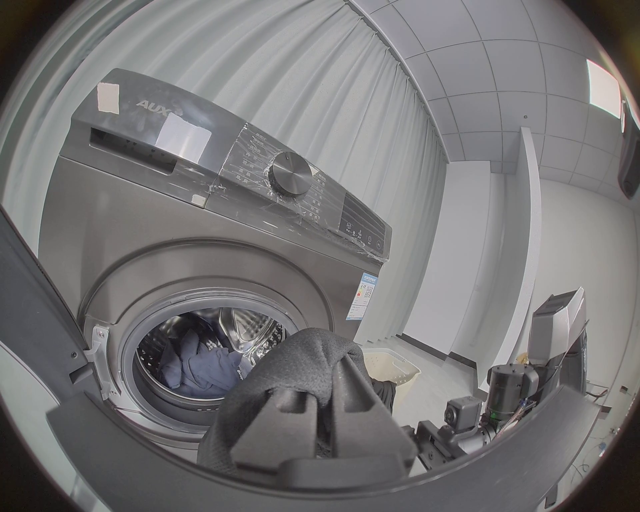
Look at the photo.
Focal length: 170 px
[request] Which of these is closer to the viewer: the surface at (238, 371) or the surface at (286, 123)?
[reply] the surface at (238, 371)
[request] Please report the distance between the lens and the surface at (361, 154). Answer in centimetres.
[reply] 104.0 centimetres
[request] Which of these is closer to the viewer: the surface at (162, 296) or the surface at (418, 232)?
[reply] the surface at (162, 296)
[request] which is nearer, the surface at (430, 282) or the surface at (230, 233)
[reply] the surface at (230, 233)
